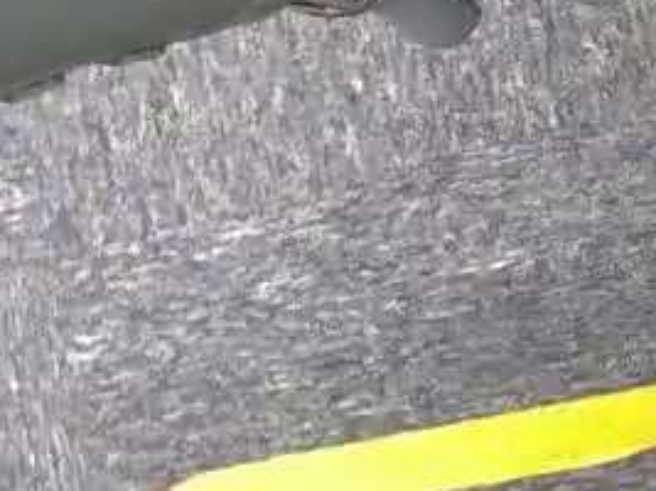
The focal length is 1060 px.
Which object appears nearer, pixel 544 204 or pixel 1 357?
pixel 544 204

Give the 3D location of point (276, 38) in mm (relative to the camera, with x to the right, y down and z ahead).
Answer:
(-32, -144, 753)

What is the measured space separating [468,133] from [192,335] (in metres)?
0.248

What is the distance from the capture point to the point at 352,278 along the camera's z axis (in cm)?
72.7

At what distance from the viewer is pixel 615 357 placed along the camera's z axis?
0.642 meters

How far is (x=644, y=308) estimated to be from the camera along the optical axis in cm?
63.2

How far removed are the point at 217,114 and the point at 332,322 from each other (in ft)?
0.555

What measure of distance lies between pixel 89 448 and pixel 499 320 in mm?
329

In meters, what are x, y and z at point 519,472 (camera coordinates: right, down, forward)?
(0.123, 0.147, 0.672)

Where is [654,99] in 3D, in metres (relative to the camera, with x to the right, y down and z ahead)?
(0.201, -0.091, 0.627)

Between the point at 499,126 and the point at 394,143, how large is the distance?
2.95 inches

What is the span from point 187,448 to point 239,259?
14.0 centimetres

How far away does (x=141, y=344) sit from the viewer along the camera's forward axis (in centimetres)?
80.4

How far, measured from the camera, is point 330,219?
0.733 metres

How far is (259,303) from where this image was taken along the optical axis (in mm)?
760

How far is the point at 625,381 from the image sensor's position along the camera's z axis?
638mm

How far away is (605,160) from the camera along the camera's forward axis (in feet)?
2.109

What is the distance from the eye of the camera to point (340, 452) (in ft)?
2.404

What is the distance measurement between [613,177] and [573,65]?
0.077 metres

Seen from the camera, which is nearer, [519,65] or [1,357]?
[519,65]
